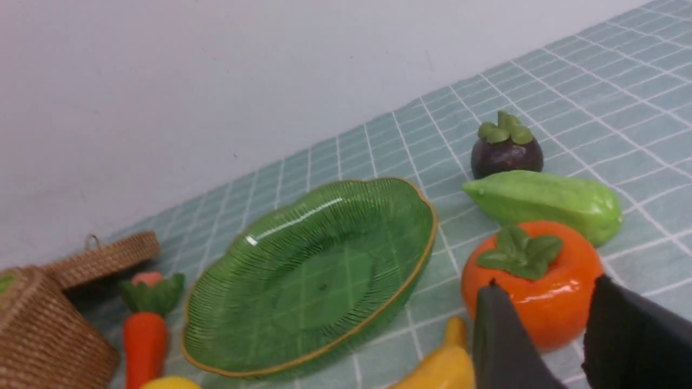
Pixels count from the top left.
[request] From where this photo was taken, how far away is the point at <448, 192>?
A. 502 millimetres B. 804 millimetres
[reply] A
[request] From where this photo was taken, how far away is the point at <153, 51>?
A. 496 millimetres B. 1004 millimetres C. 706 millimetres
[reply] C
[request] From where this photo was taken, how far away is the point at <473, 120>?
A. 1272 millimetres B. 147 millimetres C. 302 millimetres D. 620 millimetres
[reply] D
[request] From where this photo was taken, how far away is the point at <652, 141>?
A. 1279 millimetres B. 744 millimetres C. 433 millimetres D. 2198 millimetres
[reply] C
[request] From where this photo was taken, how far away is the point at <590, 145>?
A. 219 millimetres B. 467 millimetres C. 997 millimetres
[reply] B
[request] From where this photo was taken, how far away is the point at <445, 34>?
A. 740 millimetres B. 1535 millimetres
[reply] A
